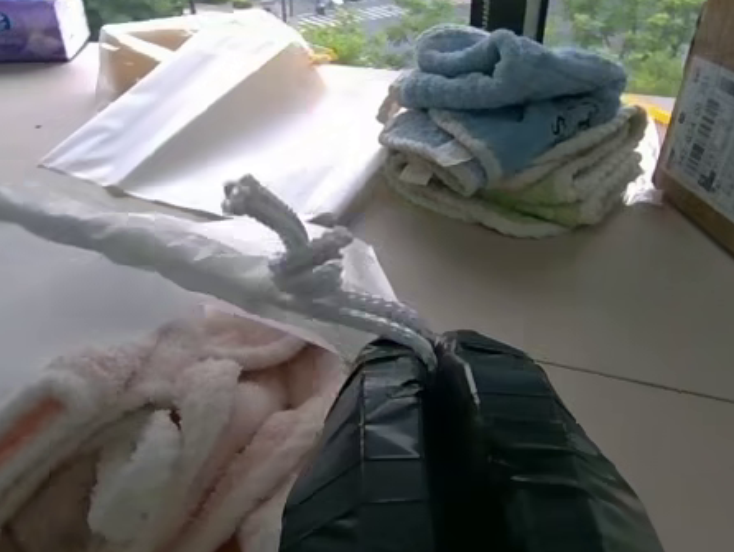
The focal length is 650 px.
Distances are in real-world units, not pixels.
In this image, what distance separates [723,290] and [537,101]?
0.142m

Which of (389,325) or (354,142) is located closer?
(389,325)

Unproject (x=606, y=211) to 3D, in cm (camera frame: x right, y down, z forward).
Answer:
(14.3, -3.8, 38.9)

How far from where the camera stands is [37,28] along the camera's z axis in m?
0.612

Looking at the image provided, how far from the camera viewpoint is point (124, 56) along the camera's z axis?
517 mm

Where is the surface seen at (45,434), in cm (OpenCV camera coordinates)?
(-7.4, 3.7, 14.8)

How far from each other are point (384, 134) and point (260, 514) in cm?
28.5

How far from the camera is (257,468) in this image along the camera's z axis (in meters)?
0.162

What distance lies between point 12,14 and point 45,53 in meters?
0.042

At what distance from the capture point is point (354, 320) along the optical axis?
0.302ft

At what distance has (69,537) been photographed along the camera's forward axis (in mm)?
154

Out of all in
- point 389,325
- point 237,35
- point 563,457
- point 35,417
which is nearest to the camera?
point 563,457

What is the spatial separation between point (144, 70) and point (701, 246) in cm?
41.8

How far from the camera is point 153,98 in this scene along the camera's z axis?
474 mm

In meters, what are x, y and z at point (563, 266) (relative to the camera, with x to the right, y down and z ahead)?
(0.109, -0.005, 0.358)

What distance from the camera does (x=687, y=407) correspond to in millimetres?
263

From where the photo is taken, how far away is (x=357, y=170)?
400mm

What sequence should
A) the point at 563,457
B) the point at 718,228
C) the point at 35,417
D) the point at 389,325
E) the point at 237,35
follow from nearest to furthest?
1. the point at 563,457
2. the point at 389,325
3. the point at 35,417
4. the point at 718,228
5. the point at 237,35

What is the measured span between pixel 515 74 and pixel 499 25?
359 mm

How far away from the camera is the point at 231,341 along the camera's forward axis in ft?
0.574

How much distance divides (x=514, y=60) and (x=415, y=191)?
0.094m

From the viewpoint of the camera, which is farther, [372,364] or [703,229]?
[703,229]

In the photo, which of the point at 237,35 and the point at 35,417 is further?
the point at 237,35
